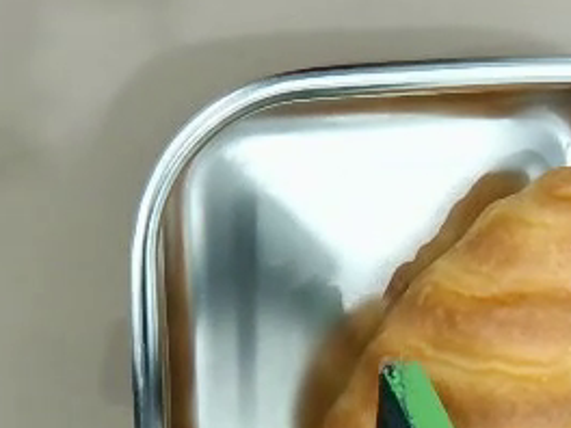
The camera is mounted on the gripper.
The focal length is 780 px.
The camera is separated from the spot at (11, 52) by 16 centimetres.
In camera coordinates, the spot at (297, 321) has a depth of 18 centimetres.
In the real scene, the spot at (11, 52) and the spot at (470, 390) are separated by 12 centimetres, point to point.
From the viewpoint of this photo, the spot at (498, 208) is 17 centimetres away.
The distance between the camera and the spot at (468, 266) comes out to 17 centimetres.
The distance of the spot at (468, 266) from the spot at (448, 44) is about 5 centimetres.
